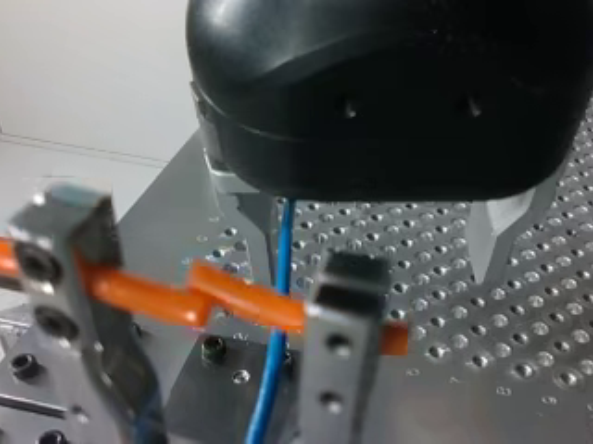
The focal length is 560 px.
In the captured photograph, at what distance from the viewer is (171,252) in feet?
1.001

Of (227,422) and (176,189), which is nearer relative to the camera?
(227,422)

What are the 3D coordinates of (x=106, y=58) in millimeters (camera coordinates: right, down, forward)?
(-478, -414, 1476)

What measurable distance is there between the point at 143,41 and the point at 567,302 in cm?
133.6

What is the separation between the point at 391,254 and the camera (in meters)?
0.318

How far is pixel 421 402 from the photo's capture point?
9.27 inches

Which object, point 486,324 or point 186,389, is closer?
point 186,389

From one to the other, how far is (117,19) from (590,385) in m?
1.403

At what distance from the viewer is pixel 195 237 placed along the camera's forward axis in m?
0.317

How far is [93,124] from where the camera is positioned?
161.3cm

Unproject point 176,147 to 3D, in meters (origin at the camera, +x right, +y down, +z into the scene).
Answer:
(-0.329, -0.207, 1.591)

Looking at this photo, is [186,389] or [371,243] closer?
[186,389]

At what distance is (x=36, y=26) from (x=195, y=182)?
1.335m

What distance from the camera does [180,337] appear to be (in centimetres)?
25.6

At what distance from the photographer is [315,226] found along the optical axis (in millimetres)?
332

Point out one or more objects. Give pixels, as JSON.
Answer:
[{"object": "orange strip", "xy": [239, 300]}, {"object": "blue cable", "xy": [282, 241]}]

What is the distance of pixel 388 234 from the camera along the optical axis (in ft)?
1.083

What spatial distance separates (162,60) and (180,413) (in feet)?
4.391
